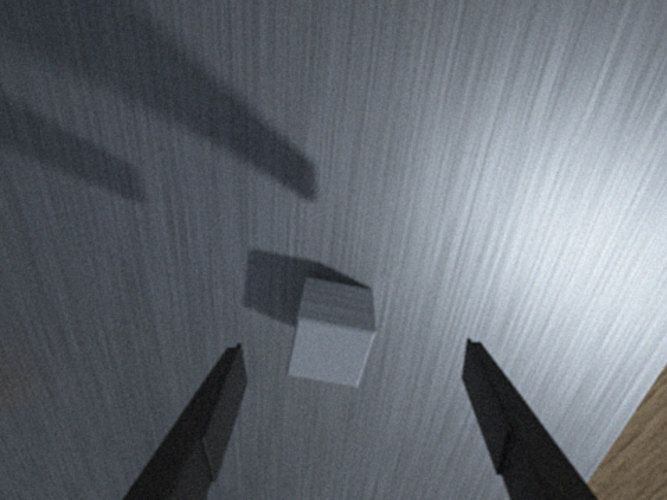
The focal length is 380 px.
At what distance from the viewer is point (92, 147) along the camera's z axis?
158 mm

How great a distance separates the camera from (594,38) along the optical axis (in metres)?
0.13

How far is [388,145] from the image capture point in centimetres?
15.0

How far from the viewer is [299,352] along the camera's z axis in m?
0.16

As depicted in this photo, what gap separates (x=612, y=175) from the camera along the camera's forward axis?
0.15m

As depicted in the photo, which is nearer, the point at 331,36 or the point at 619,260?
the point at 331,36

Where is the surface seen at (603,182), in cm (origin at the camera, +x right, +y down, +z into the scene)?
(11.3, -2.8, 15.2)

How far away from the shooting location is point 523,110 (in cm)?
14.1

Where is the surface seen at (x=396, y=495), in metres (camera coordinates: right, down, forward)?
(0.044, 0.169, 0.259)

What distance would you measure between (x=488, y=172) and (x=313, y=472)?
21.8cm

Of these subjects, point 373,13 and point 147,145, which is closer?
point 373,13

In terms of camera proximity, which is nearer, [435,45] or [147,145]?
[435,45]

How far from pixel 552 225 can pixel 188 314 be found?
17.7cm

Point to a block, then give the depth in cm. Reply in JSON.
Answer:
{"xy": [332, 332], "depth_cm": 15.4}

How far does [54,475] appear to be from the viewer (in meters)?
0.26

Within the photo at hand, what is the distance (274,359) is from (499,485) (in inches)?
7.11

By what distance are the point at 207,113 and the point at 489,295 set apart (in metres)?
0.15

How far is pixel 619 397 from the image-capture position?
8.17 inches
